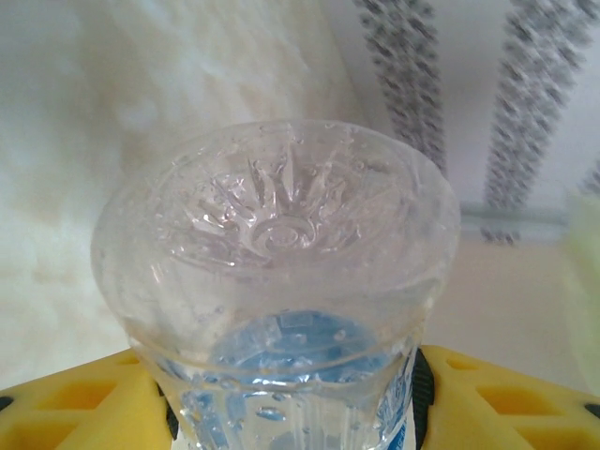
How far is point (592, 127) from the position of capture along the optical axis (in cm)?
44.2

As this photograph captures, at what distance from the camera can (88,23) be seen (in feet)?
0.53

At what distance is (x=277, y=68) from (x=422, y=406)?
0.28 m

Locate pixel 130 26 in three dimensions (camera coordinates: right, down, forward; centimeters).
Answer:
(-8.0, -9.9, 18.0)

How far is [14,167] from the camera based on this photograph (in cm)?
14.3

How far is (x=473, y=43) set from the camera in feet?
1.22

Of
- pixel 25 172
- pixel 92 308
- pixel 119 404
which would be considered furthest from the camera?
pixel 92 308

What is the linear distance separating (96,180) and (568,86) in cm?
46.5

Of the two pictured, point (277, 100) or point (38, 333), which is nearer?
point (38, 333)

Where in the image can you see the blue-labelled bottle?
(282, 280)

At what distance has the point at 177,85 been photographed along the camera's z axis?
211 mm

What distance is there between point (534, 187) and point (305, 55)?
483 millimetres

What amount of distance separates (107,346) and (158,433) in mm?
132

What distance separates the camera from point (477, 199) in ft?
2.29

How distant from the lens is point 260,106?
11.34 inches

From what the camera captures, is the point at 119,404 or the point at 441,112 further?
the point at 441,112

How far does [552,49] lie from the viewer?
13.91 inches

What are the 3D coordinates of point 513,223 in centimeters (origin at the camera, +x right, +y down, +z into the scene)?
(42.5, -0.9, 70.8)
